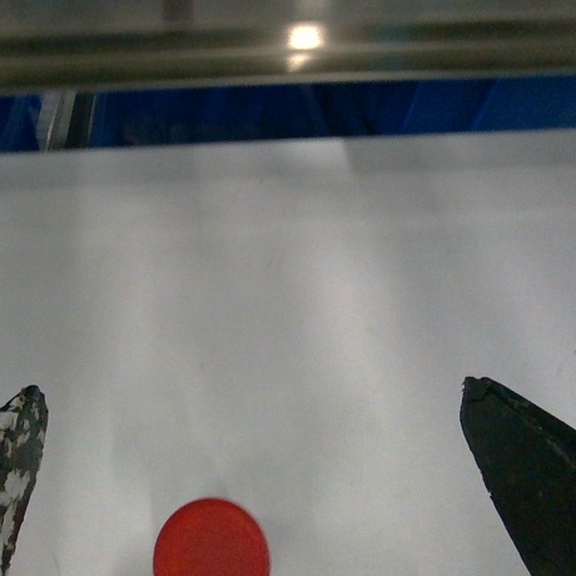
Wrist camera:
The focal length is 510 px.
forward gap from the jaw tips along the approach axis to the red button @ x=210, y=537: 2.2 cm
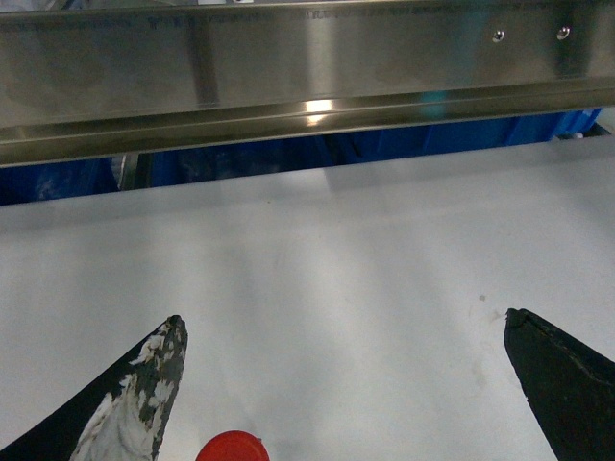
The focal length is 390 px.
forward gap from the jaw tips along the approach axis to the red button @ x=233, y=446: 3.7 cm
